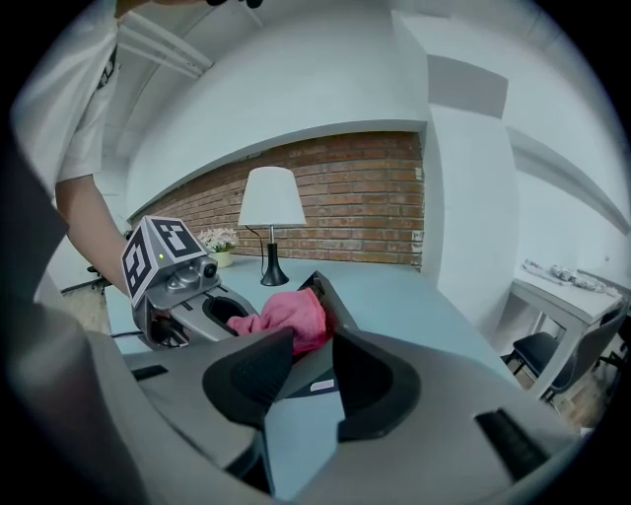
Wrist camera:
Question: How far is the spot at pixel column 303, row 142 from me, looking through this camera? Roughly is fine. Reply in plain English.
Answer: Along the camera's viewing axis, the spot at pixel column 303, row 142 is 72 centimetres out.

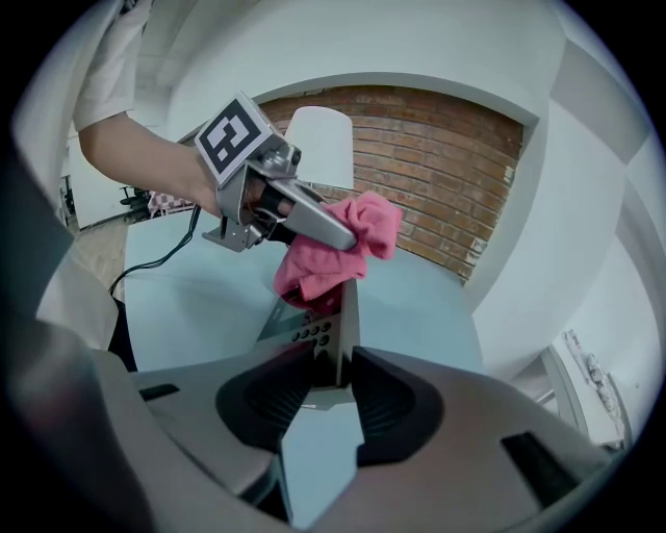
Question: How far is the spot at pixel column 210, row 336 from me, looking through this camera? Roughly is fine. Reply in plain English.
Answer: Along the camera's viewing axis, the spot at pixel column 210, row 336 is 19 centimetres out.

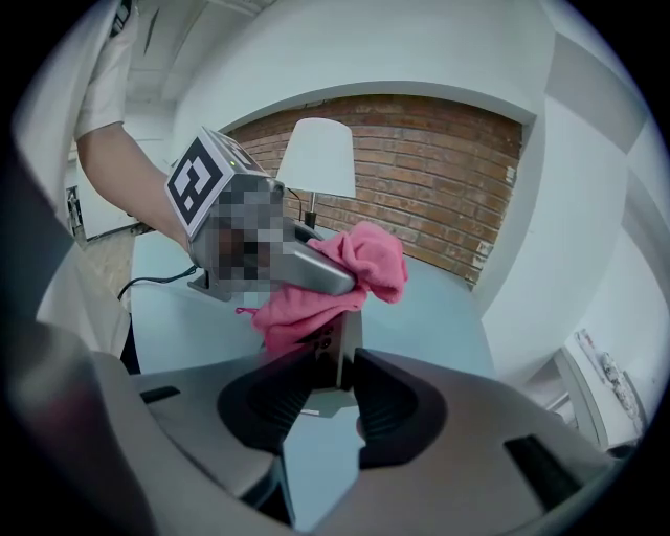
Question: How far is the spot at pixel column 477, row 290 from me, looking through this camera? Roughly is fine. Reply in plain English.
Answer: Along the camera's viewing axis, the spot at pixel column 477, row 290 is 49 centimetres out.

